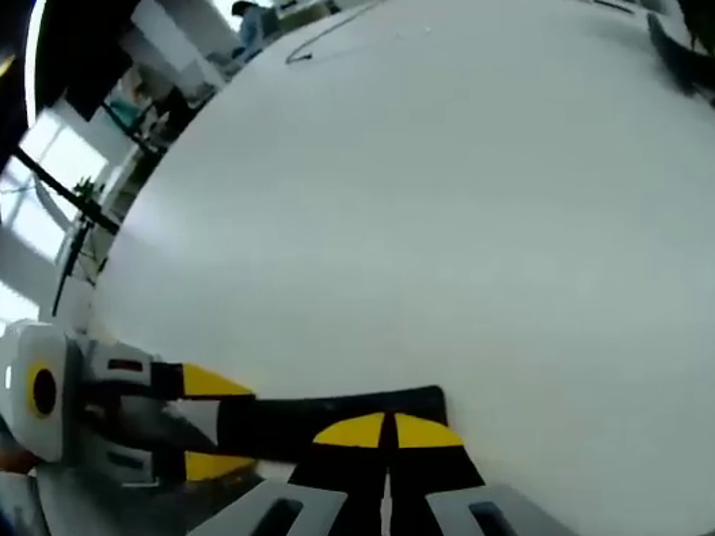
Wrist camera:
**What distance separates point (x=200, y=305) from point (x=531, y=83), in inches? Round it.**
15

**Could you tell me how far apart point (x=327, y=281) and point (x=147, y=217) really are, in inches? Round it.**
20

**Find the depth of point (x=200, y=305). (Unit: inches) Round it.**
10

